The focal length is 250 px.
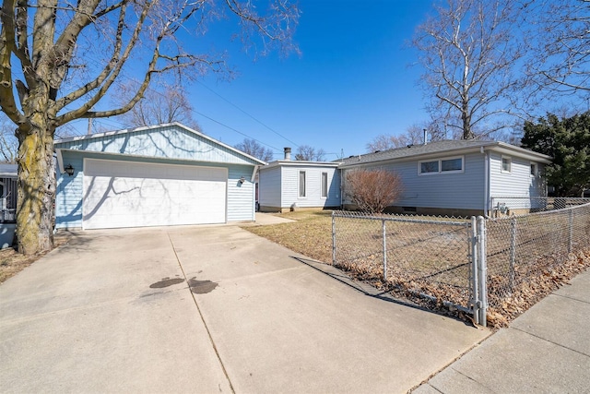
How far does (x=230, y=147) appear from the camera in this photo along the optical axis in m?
10.4

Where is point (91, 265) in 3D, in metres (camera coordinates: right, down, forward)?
(-3.90, 1.31, 4.85)

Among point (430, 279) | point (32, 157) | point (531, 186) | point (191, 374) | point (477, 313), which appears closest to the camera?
point (191, 374)

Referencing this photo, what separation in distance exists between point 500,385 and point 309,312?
1.74 m

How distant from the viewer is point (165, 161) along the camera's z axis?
382 inches

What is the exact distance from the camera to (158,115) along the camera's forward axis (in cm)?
2411

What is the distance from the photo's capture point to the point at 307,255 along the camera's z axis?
5.53 metres

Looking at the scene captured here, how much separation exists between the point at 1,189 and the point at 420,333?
37.0 feet

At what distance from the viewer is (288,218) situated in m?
12.4

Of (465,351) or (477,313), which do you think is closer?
(465,351)

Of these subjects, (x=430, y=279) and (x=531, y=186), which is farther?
(x=531, y=186)

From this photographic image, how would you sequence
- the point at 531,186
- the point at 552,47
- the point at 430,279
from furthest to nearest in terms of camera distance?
the point at 531,186
the point at 552,47
the point at 430,279

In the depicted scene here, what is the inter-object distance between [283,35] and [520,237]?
8504 millimetres

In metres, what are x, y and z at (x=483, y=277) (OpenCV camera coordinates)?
(1.94, 0.83, 2.60)

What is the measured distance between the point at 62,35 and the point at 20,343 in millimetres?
6727

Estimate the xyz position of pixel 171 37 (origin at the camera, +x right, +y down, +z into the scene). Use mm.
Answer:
(-3607, -4674, 7410)

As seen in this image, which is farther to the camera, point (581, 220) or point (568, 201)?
point (568, 201)

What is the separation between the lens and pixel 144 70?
304 inches

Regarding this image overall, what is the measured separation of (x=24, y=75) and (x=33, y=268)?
3950 mm

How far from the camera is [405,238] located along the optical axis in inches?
265

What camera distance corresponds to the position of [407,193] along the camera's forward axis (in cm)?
1292

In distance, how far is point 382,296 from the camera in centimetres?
338

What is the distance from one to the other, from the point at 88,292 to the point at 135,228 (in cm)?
635
